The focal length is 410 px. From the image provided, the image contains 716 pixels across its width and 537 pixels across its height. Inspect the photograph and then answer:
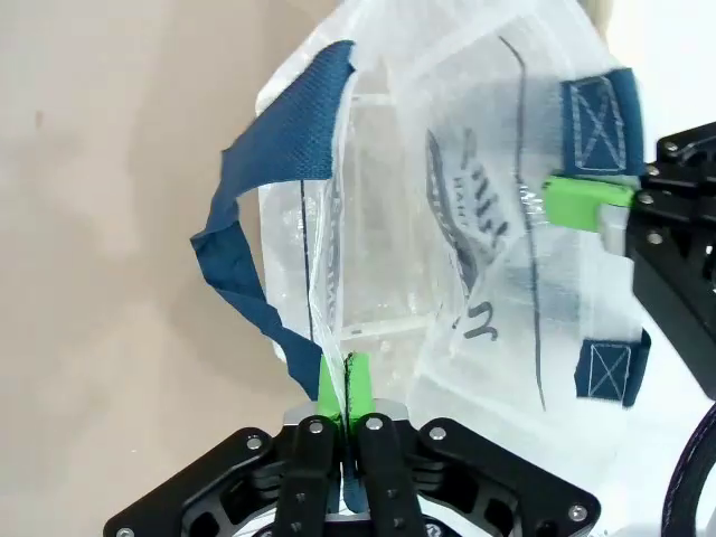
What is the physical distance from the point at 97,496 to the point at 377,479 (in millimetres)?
372

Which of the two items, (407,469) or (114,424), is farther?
(114,424)

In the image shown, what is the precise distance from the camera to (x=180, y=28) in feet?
0.888

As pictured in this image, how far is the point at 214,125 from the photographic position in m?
0.307

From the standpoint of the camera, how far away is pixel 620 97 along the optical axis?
4.72 inches

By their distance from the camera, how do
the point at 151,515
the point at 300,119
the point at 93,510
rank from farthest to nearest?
the point at 93,510 → the point at 300,119 → the point at 151,515

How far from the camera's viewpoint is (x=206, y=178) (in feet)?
1.028

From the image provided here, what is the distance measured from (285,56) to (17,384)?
1.226 feet

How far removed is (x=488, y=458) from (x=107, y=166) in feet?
1.031

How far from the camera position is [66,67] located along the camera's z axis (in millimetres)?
227

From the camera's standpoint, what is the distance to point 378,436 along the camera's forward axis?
0.104 meters

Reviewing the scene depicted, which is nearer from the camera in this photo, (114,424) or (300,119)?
(300,119)

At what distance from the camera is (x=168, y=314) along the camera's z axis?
0.316 meters

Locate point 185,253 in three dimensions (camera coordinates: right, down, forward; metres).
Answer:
(-0.143, -0.017, 0.315)

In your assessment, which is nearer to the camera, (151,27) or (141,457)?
(151,27)

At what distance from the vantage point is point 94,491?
29.3 cm

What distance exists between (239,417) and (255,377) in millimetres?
45

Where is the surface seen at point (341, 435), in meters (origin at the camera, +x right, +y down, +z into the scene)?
(-0.005, 0.048, 0.115)

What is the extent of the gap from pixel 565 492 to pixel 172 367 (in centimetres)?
32.6

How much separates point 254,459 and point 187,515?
0.024 meters

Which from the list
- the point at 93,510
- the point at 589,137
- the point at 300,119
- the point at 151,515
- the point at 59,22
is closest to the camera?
the point at 151,515

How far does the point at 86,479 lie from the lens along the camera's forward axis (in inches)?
11.34

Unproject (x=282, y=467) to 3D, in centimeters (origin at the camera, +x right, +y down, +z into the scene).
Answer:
(-2.0, 5.2, 10.0)
